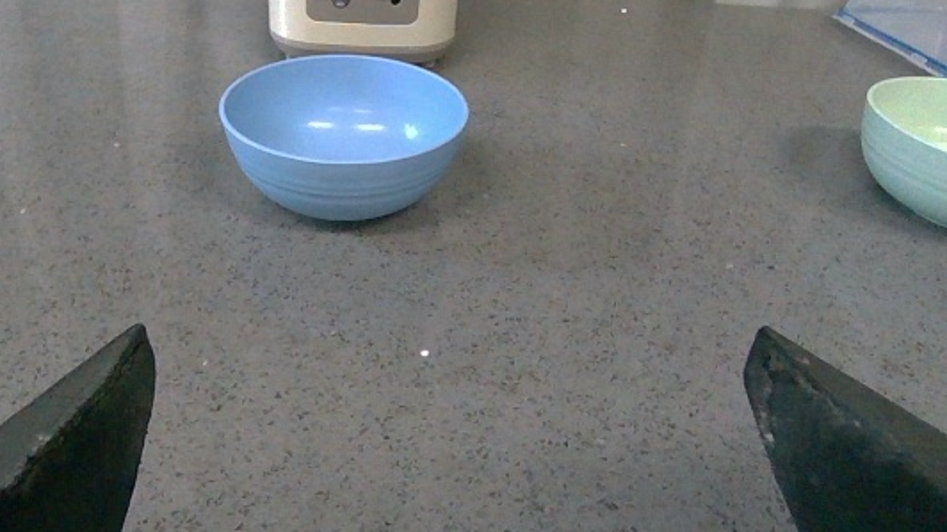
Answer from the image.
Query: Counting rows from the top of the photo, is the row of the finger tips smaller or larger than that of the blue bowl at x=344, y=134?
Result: larger
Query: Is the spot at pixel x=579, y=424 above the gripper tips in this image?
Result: no
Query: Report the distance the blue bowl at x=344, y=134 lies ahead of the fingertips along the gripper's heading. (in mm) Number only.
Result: 336
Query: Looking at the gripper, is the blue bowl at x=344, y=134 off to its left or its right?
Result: left
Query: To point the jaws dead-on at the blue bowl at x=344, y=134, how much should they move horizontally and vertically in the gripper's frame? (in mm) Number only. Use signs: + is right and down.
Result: [-29, 119]
